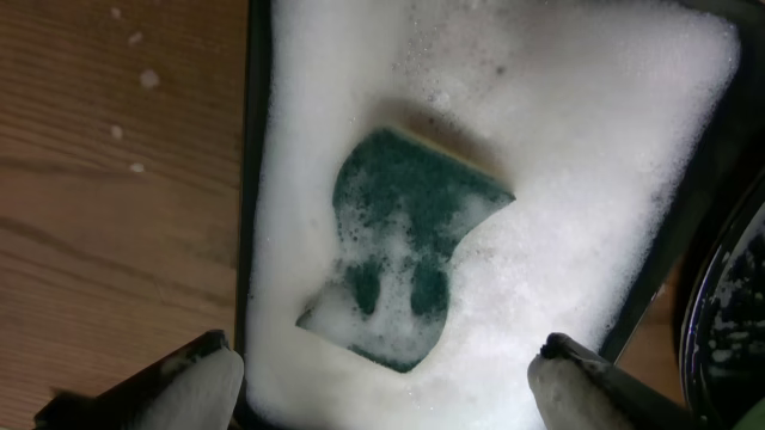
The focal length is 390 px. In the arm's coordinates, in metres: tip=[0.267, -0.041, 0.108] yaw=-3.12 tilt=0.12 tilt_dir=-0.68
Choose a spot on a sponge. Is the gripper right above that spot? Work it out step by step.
Sponge: pixel (407, 244)
Going straight down, the gripper lands at: (402, 208)
Error right in the picture ≈ 0.003 m
Error up in the picture ≈ -0.020 m
Picture right, in the arm's axes = (cos(yaw), sin(yaw)) = (cos(-3.12), sin(-3.12)) = (-1.000, -0.022)
Picture up, in the arm's axes = (-sin(yaw), cos(yaw)) = (0.022, -1.000)
Move = error right × picture right + error up × picture up = 0.003 × (-1.000, -0.022) + (-0.020) × (0.022, -1.000) = (-0.003, 0.020) m
Target = tip + move = (0.267, -0.041) + (-0.003, 0.020) = (0.264, -0.021) m
Length of the move = √((-0.003)² + 0.020²) = 0.02022 m
Lined up (within 0.02 m)? 0.02022 ≥ 0.02, so no
